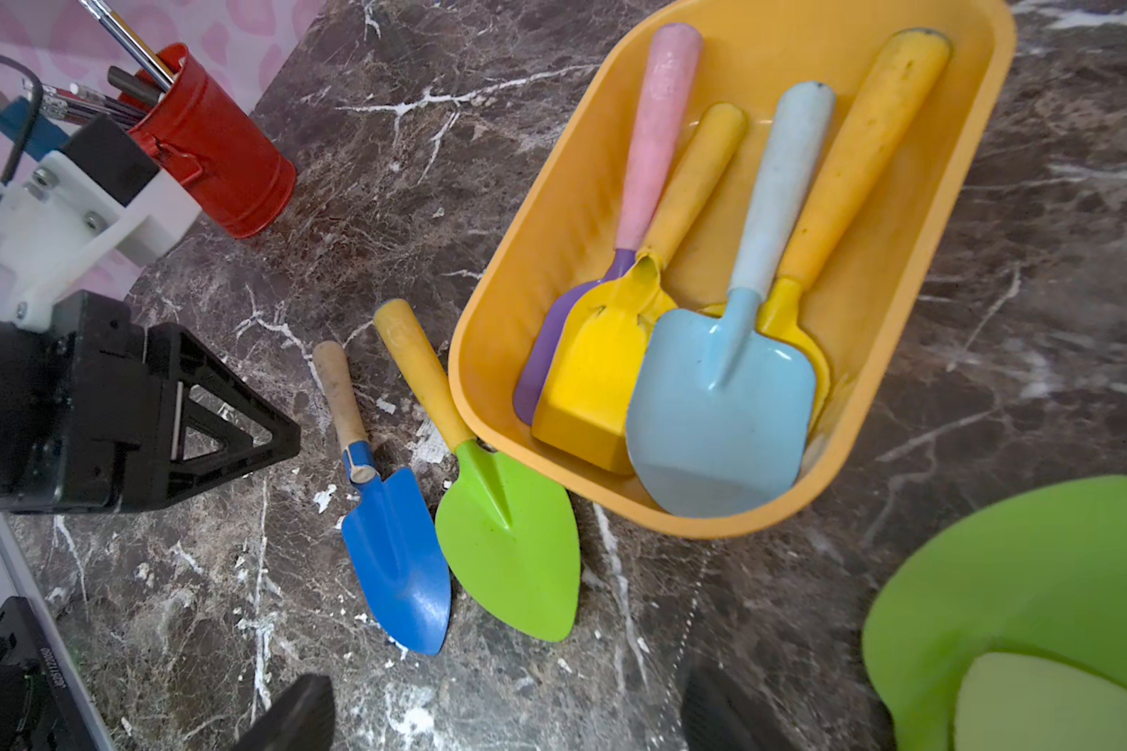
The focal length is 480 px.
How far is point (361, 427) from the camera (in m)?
0.310
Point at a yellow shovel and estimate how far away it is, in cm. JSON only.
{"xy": [592, 378], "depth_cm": 24.1}
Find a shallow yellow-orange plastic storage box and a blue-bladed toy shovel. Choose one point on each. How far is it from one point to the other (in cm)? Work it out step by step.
Shallow yellow-orange plastic storage box: pixel (772, 45), depth ≈ 24.1 cm
Blue-bladed toy shovel: pixel (388, 526), depth ≈ 28.2 cm
Difference across the image ≈ 31.0 cm
Depth difference = 28.2 − 24.1 = 4.1 cm
Total distance = √(difference across the image² + depth difference²) = √(31.0² + 4.1²) = 31.3 cm
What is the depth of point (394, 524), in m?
0.279
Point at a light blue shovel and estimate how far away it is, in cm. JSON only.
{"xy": [720, 407], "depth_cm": 20.8}
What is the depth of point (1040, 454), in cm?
18.1
